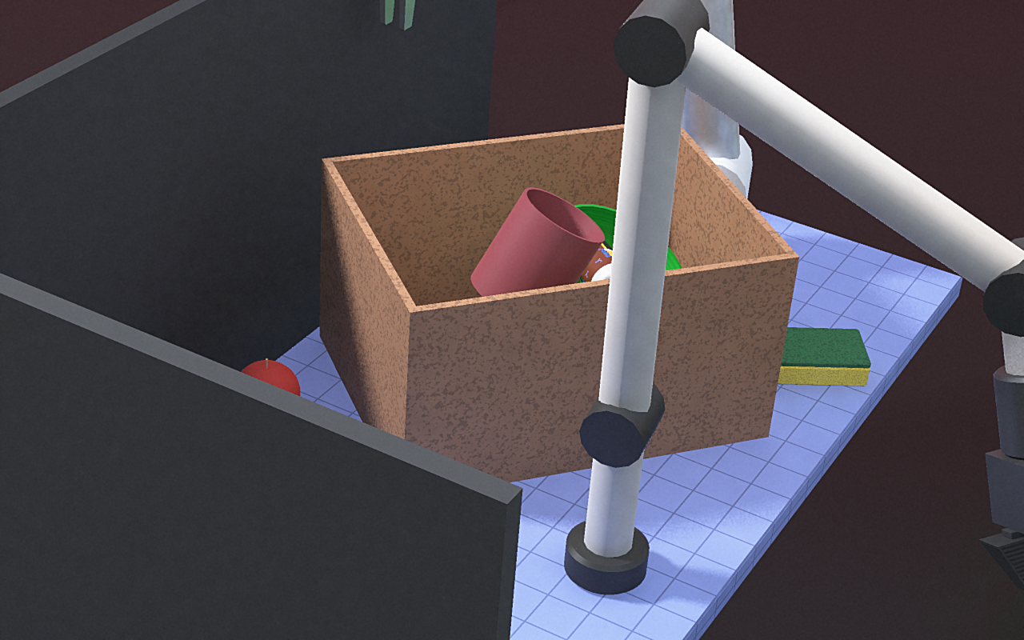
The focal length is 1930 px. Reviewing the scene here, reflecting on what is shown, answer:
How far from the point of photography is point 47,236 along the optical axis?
1.83 meters

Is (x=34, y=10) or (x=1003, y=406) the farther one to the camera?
(x=34, y=10)

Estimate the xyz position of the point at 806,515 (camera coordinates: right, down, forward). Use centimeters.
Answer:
(45.1, 30.0, 296.4)

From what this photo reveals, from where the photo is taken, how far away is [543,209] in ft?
6.28

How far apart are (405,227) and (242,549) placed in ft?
2.42

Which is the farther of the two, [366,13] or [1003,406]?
[366,13]

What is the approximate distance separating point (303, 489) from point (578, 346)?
0.58 meters

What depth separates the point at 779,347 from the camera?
1.95 meters

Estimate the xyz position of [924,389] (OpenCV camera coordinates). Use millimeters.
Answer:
(698, 117, 3273)

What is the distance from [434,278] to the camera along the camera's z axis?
211.8 cm

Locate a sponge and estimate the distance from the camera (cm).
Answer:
(824,358), 209.0 cm

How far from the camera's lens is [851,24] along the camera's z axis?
4522 millimetres

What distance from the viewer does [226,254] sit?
211.9 centimetres

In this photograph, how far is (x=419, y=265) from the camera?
82.74 inches

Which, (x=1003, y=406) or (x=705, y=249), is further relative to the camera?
(x=705, y=249)

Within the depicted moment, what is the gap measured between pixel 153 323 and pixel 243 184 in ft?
0.61

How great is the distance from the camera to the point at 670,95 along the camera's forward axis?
1527 mm

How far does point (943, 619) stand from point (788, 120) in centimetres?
145.0
